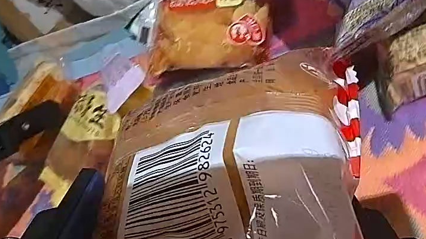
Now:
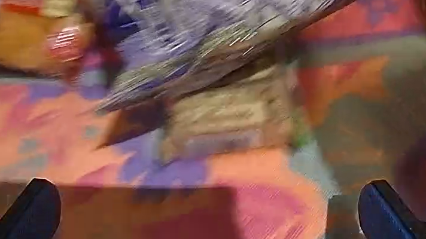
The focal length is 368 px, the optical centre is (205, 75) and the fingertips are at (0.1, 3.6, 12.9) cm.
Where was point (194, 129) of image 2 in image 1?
[416, 65]
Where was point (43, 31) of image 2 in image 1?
[221, 25]
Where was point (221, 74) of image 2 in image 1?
[424, 5]
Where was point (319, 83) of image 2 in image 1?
out of view
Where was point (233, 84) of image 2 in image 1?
out of view
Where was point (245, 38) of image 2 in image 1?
out of view
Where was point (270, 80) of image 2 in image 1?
out of view
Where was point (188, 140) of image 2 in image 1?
[412, 77]
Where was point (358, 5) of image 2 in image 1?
out of view
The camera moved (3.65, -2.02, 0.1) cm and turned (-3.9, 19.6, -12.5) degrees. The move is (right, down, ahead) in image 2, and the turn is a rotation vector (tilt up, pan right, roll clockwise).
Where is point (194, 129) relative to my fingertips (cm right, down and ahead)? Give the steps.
In image 1: (416, 65)
Lens distortion: too large to triangulate
Depth ~ 13.6 cm
Right of the camera = (x - centre x) * depth / focal length = (194 - 205) * 13.6 / 368 = -0.4 cm
Down from the camera = (y - centre y) * depth / focal length = (129 - 75) * 13.6 / 368 = 2.0 cm
From the fingertips = (right, down, depth) - fingertips = (-0.4, 2.0, 13.6) - (0.1, 3.6, 12.9) = (-0.5, -1.6, 0.7) cm
Would closing now pinch that exact spot? maybe
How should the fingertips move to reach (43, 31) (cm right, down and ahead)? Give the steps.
In image 1: (221, 25)
Lens distortion: too large to triangulate
Depth ~ 17.5 cm
Right of the camera ~ -8.3 cm
Down from the camera ~ -2.2 cm
From the fingertips = (right, down, depth) - fingertips = (-8.3, -2.2, 17.5) - (0.1, 3.6, 12.9) = (-8.4, -5.8, 4.6) cm
Would closing now pinch that exact spot? no
